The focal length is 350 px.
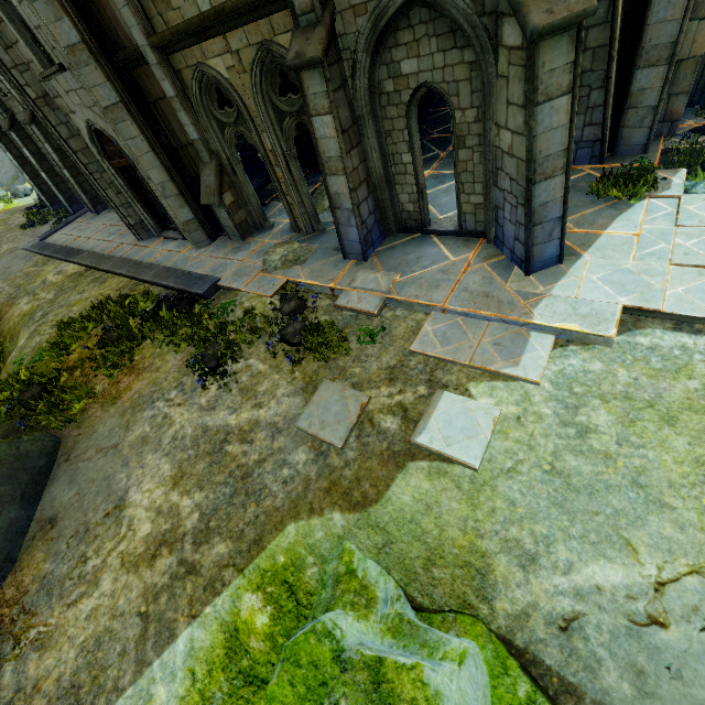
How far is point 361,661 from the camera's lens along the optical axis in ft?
10.6

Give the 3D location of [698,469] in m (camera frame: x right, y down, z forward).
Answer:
(4.07, 1.38, 4.14)

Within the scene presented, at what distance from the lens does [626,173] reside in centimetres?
778

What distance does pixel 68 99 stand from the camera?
33.6 feet

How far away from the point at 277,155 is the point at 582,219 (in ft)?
23.4

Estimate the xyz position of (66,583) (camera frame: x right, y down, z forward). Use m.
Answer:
(-4.57, 3.69, 5.63)

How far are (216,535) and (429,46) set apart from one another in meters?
8.58

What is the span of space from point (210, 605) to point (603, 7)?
12.2 meters

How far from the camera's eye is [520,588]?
395 cm

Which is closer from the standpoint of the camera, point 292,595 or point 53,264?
point 292,595

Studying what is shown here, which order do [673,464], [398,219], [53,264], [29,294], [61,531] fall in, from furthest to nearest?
[53,264]
[29,294]
[398,219]
[61,531]
[673,464]

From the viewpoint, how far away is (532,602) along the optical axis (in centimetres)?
386

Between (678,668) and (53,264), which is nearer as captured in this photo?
(678,668)

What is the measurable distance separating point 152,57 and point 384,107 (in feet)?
19.4

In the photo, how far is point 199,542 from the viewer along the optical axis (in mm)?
5461

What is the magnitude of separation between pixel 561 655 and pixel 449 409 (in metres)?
2.92

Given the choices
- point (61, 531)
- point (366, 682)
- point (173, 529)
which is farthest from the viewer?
point (61, 531)

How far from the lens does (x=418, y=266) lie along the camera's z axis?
7.82 meters

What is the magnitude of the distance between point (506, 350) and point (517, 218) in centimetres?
245

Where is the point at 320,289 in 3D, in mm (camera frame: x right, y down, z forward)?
(-783, -1526, 8492)

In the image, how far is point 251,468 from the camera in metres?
6.07

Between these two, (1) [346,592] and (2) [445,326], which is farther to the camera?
(2) [445,326]

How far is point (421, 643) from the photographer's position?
11.9ft
